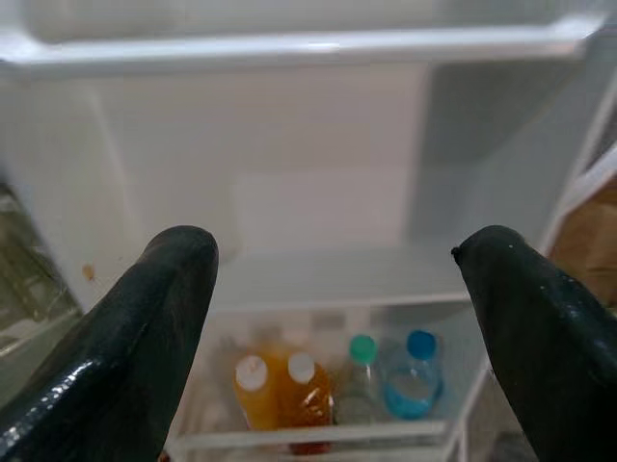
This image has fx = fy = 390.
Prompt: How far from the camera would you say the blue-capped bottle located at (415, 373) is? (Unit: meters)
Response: ~0.424 meters

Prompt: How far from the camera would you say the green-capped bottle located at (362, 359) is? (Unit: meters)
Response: ~0.429 meters

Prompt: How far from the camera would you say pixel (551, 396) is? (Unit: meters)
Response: ~0.067 meters

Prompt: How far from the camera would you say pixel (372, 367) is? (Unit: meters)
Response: ~0.453 meters

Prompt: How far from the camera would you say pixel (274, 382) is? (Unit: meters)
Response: ~0.464 meters

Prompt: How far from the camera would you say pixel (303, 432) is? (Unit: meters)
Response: ~0.452 meters

